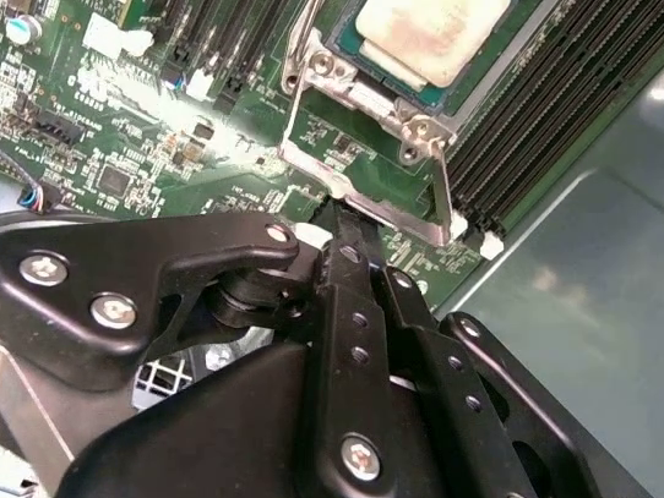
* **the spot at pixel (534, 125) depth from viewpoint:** 0.199 m
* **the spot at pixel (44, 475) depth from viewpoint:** 0.062 m
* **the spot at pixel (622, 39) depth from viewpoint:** 0.182 m
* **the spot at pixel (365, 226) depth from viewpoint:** 0.153 m
